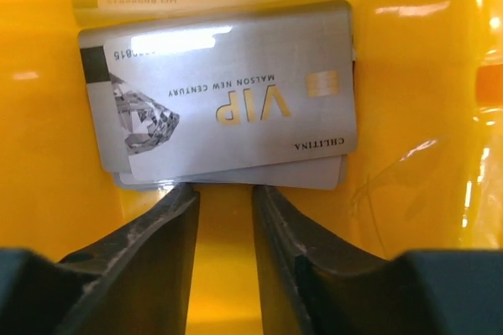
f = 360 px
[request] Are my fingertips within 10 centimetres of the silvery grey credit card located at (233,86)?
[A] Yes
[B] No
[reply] [A] Yes
